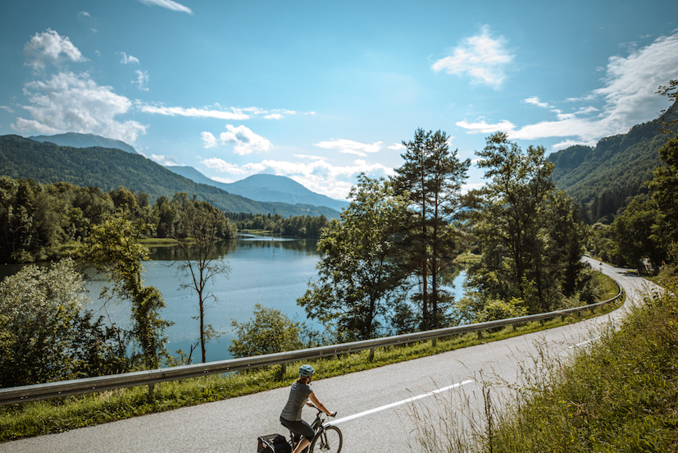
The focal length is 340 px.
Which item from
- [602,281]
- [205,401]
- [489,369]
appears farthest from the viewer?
[602,281]

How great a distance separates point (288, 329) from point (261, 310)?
1767 mm

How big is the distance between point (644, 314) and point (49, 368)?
1735 centimetres

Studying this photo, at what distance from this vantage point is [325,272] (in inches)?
853

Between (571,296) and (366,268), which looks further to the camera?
(571,296)

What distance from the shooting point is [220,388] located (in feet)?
22.6

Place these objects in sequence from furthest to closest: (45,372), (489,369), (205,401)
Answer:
(45,372)
(489,369)
(205,401)

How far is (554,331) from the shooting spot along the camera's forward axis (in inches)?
596

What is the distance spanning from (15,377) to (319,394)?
1078cm

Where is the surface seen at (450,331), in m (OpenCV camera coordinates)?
(3.95, 3.80, 12.47)

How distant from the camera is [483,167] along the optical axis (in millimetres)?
25759

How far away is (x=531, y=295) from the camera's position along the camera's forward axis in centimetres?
2588

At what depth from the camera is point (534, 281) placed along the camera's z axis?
26818 mm

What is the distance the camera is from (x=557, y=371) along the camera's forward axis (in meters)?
5.61

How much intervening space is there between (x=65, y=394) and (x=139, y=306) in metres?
11.6

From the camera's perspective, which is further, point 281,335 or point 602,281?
point 602,281

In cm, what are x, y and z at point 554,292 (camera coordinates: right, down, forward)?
(1714, 539, 2862)

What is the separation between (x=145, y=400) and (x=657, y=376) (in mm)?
8179

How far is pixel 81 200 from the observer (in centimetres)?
7489

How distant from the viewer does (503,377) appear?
27.5 ft

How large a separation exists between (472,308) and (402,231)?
824cm

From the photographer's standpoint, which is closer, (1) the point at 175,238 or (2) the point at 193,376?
(2) the point at 193,376

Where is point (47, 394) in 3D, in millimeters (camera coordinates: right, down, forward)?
(-5083, 2933, 5410)
